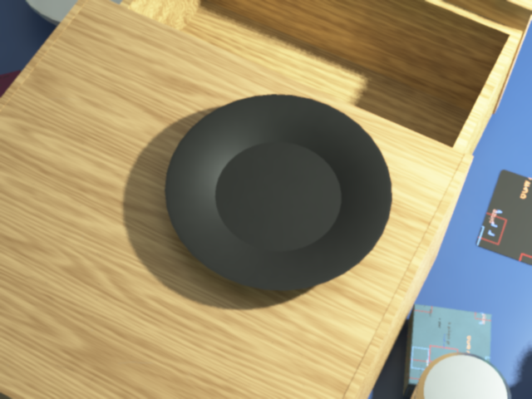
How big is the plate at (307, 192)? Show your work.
Actual size ≈ 16.0 cm
Edge pixels: (165, 192), (391, 192)
Size in pixels = 391 - 165 = 226 px
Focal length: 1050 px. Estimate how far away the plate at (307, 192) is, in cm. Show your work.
Depth = focal length * actual size / size in pixels = 1050 * 16.0 / 226 = 74.3 cm
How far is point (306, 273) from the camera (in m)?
0.71
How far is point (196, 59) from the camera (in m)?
0.81
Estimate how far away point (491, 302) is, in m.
0.90
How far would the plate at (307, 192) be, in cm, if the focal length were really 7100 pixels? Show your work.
Depth = focal length * actual size / size in pixels = 7100 * 16.0 / 226 = 502.7 cm
